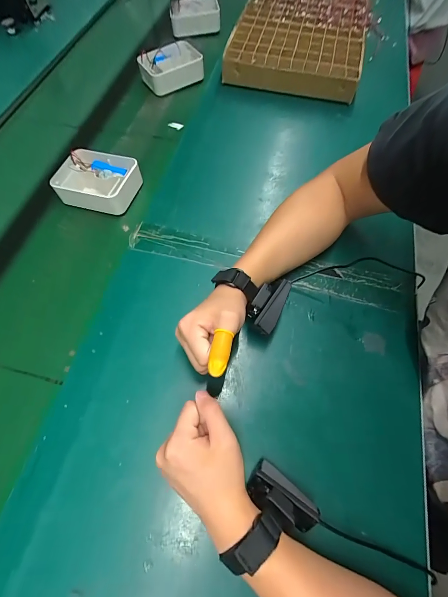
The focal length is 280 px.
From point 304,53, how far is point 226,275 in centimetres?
58.2

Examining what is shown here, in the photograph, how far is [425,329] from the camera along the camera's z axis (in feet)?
1.10

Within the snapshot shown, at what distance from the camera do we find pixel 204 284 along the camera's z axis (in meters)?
0.41

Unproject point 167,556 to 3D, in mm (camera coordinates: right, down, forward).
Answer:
(-58, 262, 260)

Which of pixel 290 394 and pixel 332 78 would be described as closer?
pixel 290 394

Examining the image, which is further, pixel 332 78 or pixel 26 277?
pixel 332 78

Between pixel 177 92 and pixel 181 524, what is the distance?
2.570 feet

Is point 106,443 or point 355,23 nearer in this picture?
point 106,443

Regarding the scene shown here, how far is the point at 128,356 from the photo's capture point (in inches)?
14.07

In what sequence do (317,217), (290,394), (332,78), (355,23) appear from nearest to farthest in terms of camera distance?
(290,394) → (317,217) → (332,78) → (355,23)

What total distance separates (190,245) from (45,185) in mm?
271

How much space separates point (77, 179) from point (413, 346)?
0.58 metres

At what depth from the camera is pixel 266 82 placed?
61.6 centimetres

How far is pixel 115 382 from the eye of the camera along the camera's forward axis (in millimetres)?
339

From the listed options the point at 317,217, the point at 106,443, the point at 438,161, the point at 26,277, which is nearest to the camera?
the point at 438,161

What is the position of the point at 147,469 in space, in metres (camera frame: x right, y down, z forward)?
(-0.087, 0.195, 0.299)

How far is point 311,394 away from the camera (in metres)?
0.34

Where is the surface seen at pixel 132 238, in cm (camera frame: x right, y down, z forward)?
(-14.8, -9.3, 44.8)

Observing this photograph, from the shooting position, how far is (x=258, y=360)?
0.36m

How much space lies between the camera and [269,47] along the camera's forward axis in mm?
623

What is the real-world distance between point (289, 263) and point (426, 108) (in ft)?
0.66

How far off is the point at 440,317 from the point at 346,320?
0.11 m

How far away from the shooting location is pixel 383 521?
0.28 meters
